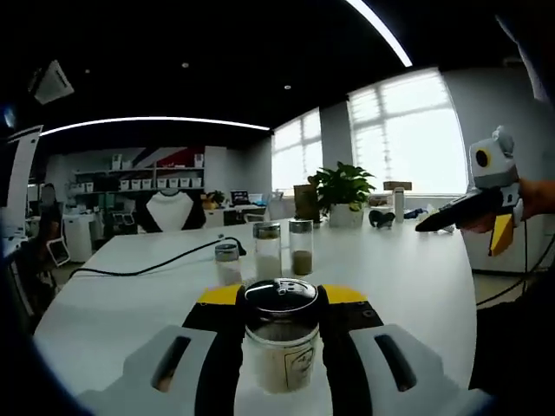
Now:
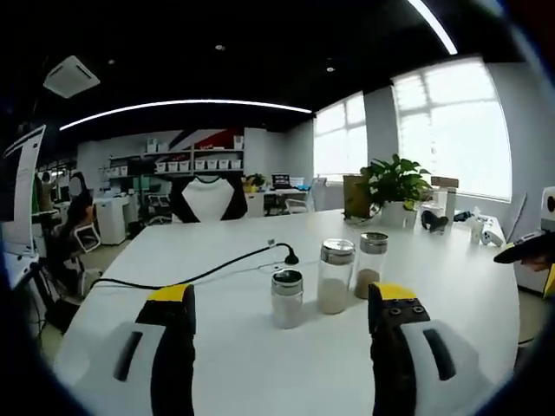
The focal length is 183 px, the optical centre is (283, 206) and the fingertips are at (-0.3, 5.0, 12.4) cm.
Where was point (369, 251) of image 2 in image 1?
[297, 231]
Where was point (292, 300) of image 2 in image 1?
[230, 269]
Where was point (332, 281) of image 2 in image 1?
[267, 258]
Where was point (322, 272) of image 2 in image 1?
[257, 251]
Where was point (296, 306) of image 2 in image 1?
[234, 276]
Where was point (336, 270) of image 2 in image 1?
[268, 247]
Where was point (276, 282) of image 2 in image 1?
[216, 251]
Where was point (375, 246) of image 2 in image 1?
[300, 225]
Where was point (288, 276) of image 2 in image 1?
[226, 247]
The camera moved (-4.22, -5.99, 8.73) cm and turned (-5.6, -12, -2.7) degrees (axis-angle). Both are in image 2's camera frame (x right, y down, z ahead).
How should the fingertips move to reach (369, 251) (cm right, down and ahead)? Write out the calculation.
Match in image 1: (297, 231)
Lens distortion: too large to triangulate
Depth by eye ≈ 28.2 cm
Right of the camera ≈ 14.8 cm
Down from the camera ≈ 7.8 cm
From the fingertips = (right, down, depth) - fingertips = (14.8, 7.8, 28.2) - (-0.3, 5.0, 12.4) = (15.1, 2.8, 15.8) cm
Would the fingertips close on that exact spot? no
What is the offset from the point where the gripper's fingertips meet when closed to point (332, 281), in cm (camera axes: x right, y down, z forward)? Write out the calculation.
Match in image 1: (267, 258)
Lens distortion: too large to triangulate
Depth by eye ≈ 25.5 cm
Right of the camera ≈ 7.5 cm
Down from the camera ≈ 11.4 cm
From the fingertips = (right, down, depth) - fingertips = (7.5, 11.4, 25.5) - (-0.3, 5.0, 12.4) = (7.8, 6.4, 13.1) cm
Would the fingertips close on that exact spot? no
